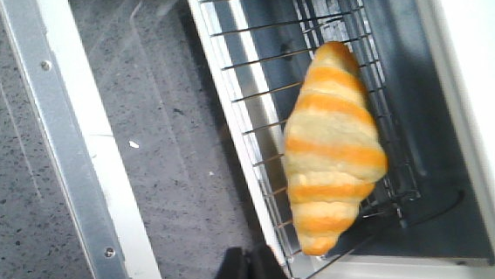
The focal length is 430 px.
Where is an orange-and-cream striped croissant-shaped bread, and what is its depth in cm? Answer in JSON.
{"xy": [334, 156], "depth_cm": 29.2}
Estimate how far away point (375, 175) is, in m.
0.302
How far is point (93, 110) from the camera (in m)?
0.273
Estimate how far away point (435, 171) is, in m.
0.460
